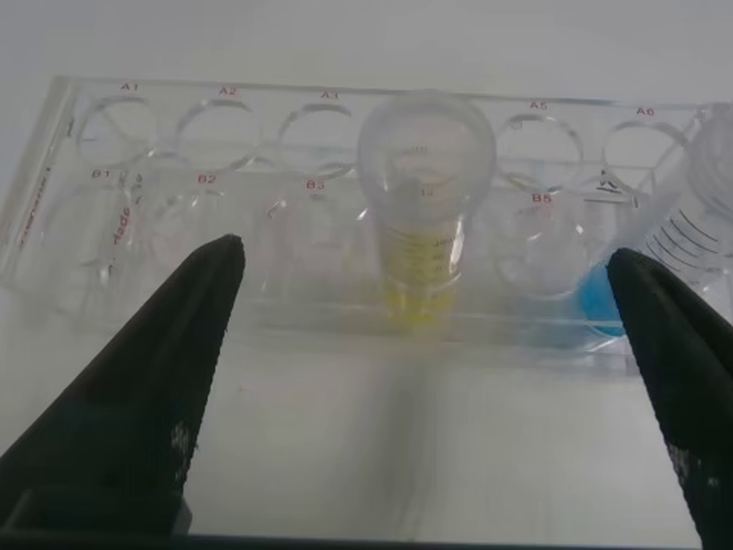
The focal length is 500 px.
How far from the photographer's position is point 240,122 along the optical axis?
0.850 ft

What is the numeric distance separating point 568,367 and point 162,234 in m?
0.194

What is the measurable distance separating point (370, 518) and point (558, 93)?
22.6cm

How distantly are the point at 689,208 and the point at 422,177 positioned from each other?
0.214ft

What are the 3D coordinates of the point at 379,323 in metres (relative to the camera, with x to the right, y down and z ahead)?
(0.006, 0.021, 0.218)

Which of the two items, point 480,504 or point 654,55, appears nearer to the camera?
point 480,504

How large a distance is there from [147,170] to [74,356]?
9.6cm

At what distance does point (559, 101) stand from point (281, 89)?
0.144m

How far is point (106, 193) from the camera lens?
0.817 ft

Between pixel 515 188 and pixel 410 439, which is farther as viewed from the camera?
pixel 515 188

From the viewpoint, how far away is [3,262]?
9.37 inches

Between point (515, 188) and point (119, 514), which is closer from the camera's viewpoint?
point (119, 514)

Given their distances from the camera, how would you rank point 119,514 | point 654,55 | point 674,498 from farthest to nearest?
1. point 654,55
2. point 674,498
3. point 119,514

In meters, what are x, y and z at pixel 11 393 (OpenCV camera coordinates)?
(-0.152, 0.051, 0.215)

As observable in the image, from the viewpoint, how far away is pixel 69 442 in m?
0.071

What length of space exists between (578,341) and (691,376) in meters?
0.132

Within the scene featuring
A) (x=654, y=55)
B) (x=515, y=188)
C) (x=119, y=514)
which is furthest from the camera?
(x=654, y=55)

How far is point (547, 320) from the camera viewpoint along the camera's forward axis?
0.214m

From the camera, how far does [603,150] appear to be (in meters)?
0.245

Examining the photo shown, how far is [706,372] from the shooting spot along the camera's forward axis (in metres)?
0.081

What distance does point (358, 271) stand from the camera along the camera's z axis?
22.5 centimetres

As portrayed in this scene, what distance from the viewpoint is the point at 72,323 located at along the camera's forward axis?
0.740 ft

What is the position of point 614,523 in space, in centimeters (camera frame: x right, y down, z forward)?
(9.6, 9.6, 18.6)
